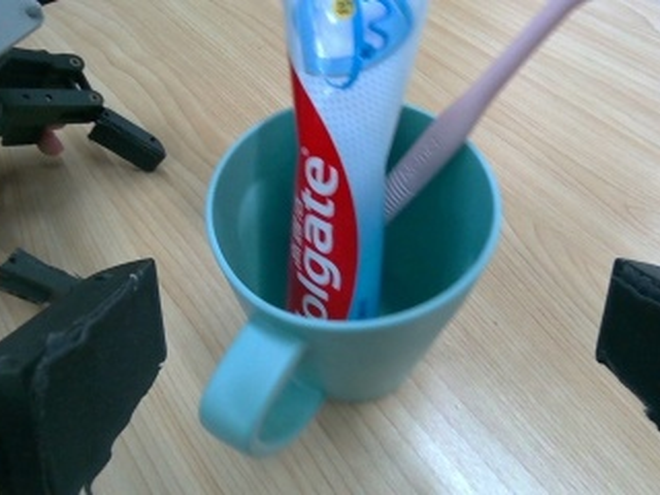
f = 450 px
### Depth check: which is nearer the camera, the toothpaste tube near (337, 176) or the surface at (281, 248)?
The toothpaste tube near (337, 176)

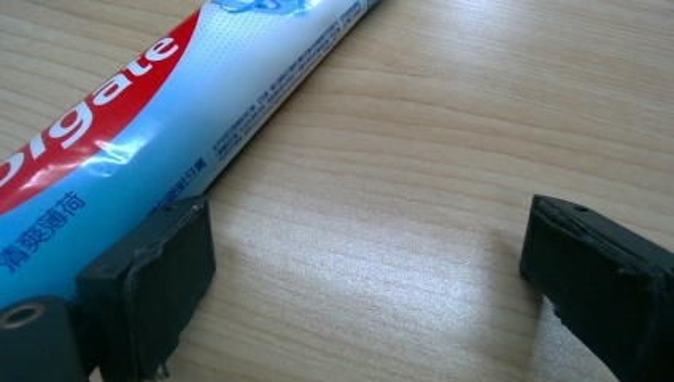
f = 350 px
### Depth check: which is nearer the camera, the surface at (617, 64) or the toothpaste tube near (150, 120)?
The toothpaste tube near (150, 120)

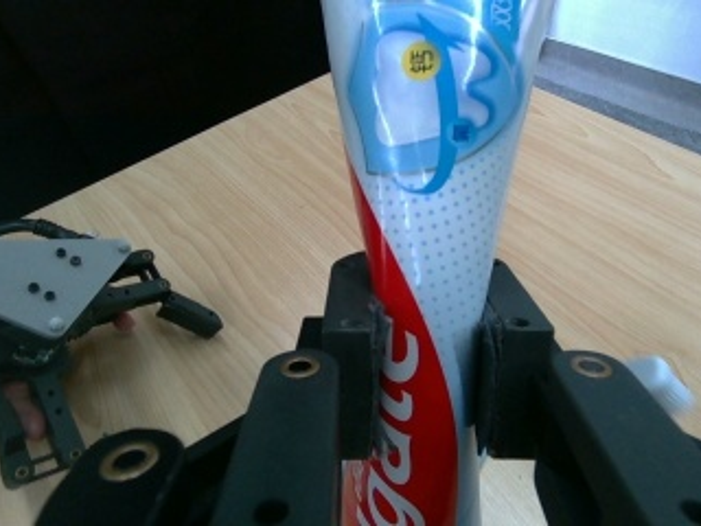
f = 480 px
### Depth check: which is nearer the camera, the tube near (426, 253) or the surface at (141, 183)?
The tube near (426, 253)

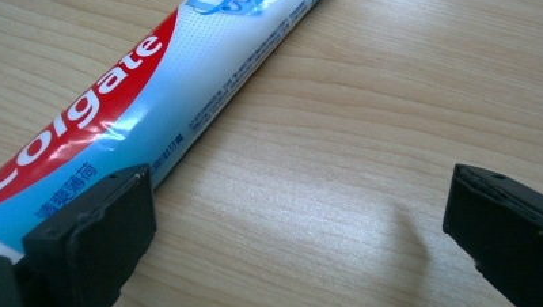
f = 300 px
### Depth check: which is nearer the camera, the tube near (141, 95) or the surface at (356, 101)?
The tube near (141, 95)

